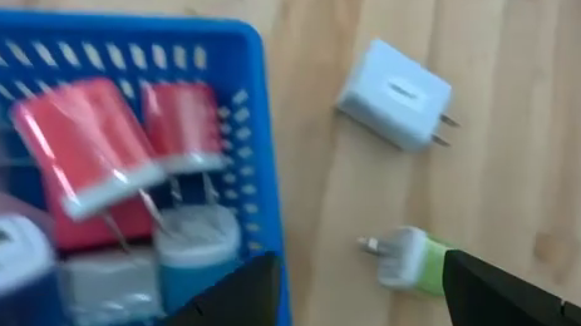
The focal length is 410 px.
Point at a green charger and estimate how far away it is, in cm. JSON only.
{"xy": [409, 252], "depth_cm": 18.5}
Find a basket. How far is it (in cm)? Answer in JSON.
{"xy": [11, 53], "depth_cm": 12.3}
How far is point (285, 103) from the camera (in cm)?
19.8
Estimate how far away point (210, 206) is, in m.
0.15
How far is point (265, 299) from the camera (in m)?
0.09
